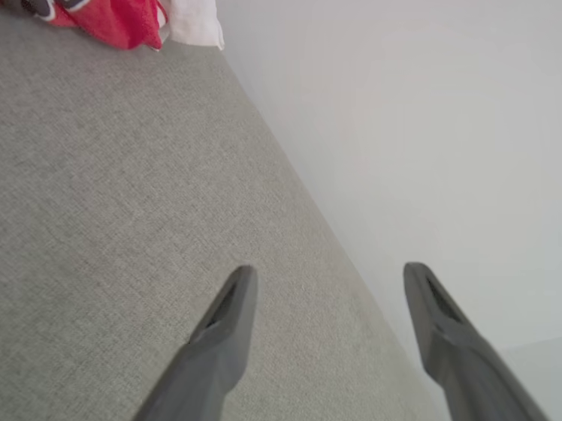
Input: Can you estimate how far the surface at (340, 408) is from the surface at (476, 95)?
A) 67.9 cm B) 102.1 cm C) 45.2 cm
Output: C
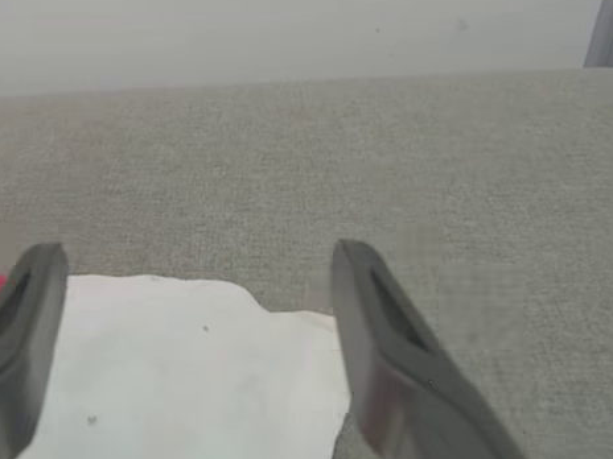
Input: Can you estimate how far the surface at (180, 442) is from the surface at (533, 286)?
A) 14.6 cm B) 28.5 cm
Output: A
